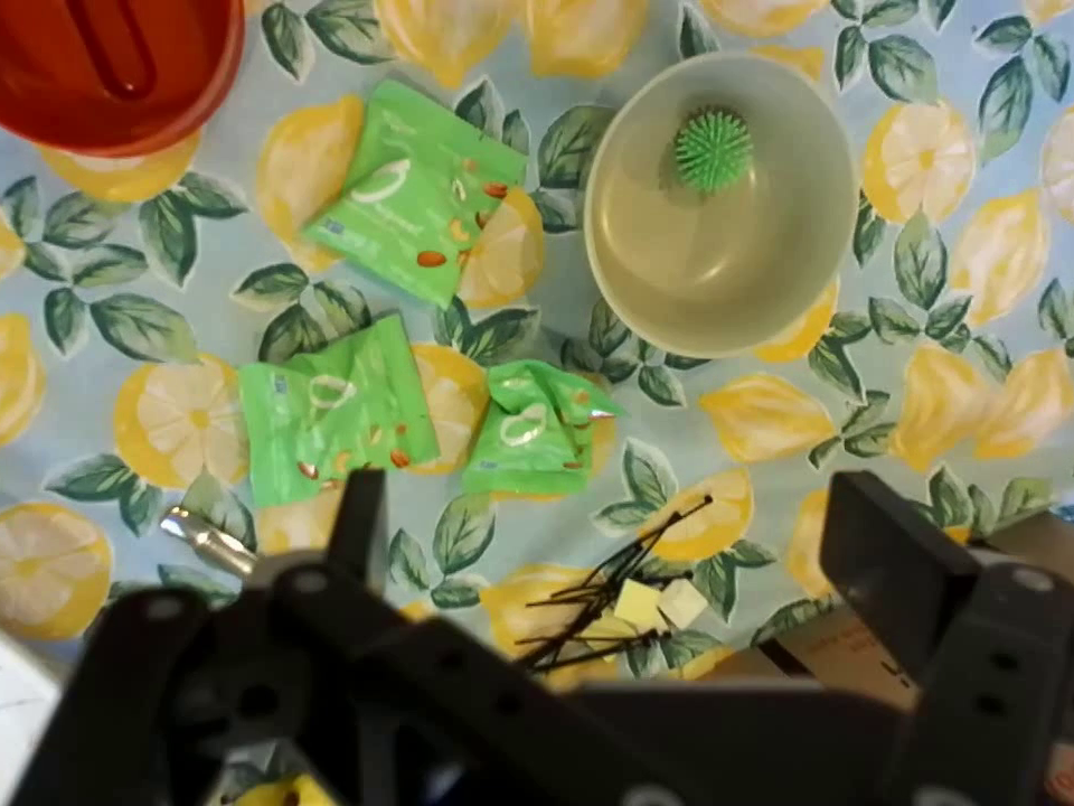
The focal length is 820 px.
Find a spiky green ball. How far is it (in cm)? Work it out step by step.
Position in the image: (714, 150)
Endpoints: (691, 116), (729, 185)
Span in the image = √((729 − 691)² + (185 − 116)²) = 79 px
Actual span ≈ 4.1 cm
Depth = focal length × actual span / span in the image = 820 × 4.1 / 79 = 42.6 cm
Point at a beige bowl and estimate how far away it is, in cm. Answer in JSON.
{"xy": [699, 279], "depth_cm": 46.5}
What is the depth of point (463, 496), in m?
0.47
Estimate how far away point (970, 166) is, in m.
0.49
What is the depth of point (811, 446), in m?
0.52
